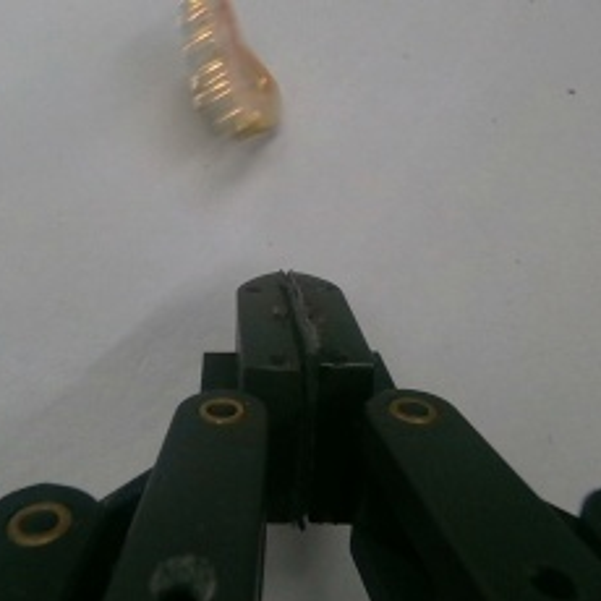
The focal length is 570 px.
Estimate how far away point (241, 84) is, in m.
0.13
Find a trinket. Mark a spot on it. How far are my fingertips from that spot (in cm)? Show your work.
Where the fingertips would meet: at (273, 351), depth ≈ 11.4 cm
Trinket: at (228, 69), depth ≈ 12.6 cm
Ahead = object depth − fingertip depth = 12.6 − 11.4 = 1.2 cm
Right of the fingertips ≈ -0.9 cm
Down from the fingertips ≈ -6.2 cm
Straight-line distance = √(ahead² + right² + down²) = √(1.2² + (-0.9)² + (-6.2)²) = 6.4 cm
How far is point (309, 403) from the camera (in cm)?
7.6
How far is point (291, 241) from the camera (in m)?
0.12
